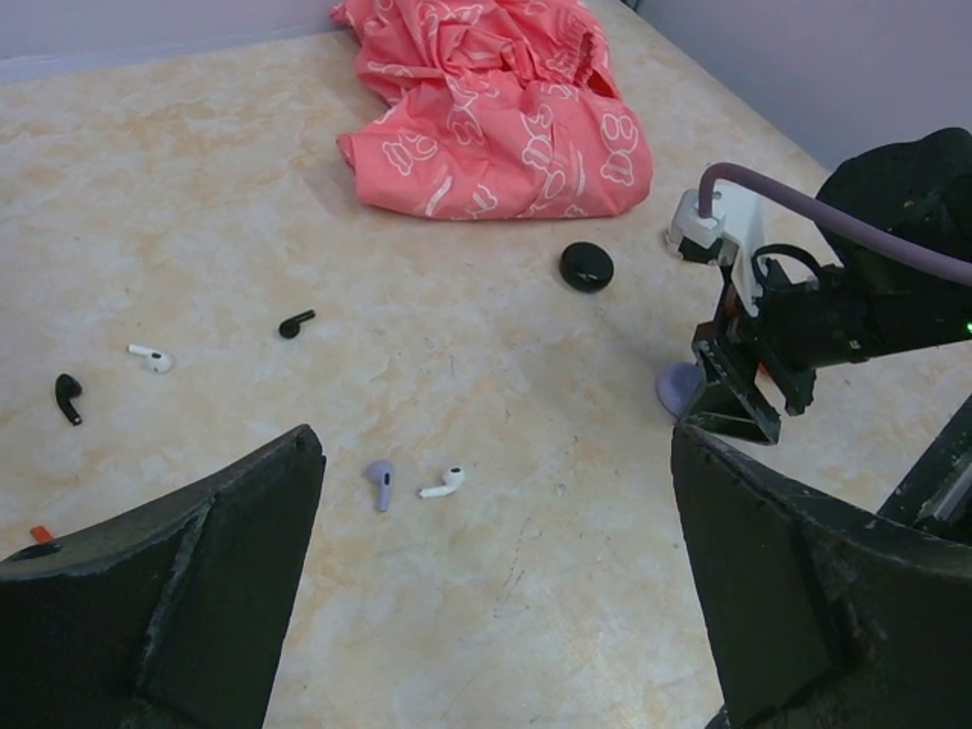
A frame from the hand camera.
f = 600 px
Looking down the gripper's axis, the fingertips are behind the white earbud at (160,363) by 7 in.
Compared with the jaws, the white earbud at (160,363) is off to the left.
